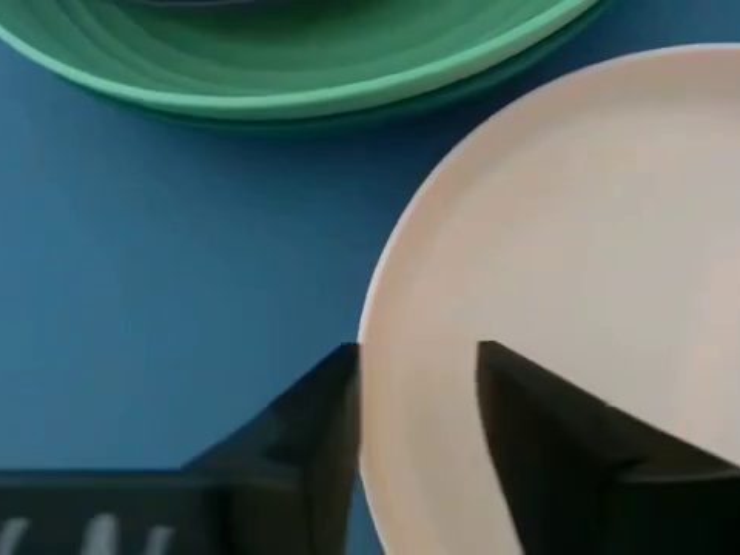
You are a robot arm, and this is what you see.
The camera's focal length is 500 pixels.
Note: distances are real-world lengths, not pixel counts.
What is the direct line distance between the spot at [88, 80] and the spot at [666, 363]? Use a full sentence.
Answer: The spot at [666, 363] lies at a distance from the spot at [88, 80] of about 0.171 m.
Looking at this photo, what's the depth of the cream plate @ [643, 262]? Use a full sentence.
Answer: Seen from the camera, the cream plate @ [643, 262] lies at a depth of 0.147 m.
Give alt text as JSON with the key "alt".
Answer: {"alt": "Open black gripper jaws above a pale round plate, with green dishware on a blue surface"}
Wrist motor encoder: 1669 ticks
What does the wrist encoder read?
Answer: 1669 ticks
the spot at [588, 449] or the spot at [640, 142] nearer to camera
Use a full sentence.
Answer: In this photo, of the spot at [588, 449] and the spot at [640, 142], the one closer to the camera is the spot at [588, 449].
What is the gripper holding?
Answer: Nothing that can be seen
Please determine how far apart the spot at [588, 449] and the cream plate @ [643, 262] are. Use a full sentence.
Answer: The estimated distance from the cream plate @ [643, 262] to the spot at [588, 449] is 0.105 m.
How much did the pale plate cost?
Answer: Can't tell from the photo
